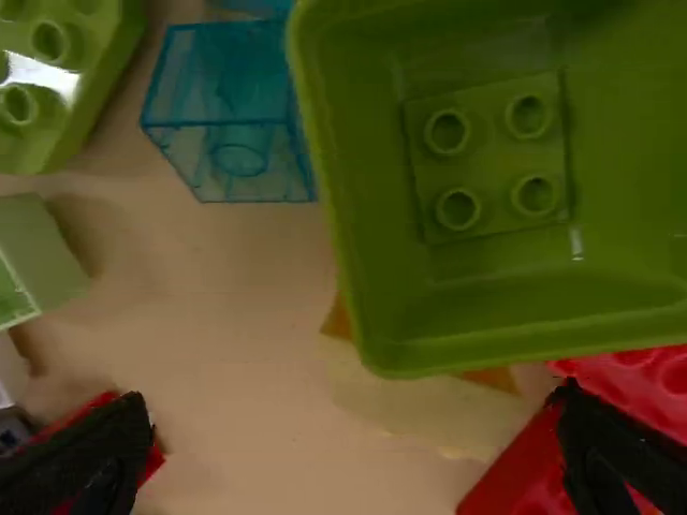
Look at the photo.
Vertically, in the gripper's view, how far is the hollow green box near (633, 193) from the jaws' center line? No need to be exact. Say it as you would aloud.
=> Up forty-nine millimetres
How far laterally do the gripper fingers have to travel to be aligned with the hollow green box near (633, 193)? No need to be exact. Say it as you would aloud.
=> Right fifty-three millimetres
how much further forward from fingertips to the hollow green box near (633, 193)
No need to be exact. Say it as you would aloud.
=> Seven millimetres
